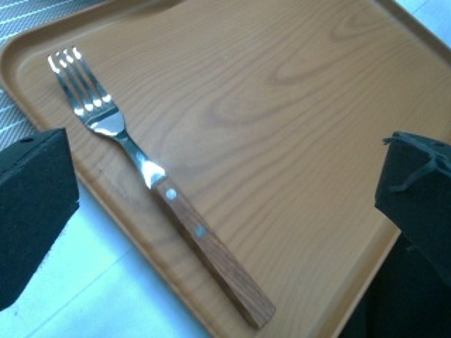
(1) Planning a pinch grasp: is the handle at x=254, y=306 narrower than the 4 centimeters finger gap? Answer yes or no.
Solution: yes
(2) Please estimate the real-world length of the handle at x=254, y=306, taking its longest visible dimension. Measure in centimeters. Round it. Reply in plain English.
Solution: I'd put the handle at x=254, y=306 at 10 centimeters.
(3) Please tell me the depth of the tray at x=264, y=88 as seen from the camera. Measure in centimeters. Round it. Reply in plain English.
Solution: It's roughly 25 centimeters from the lens.
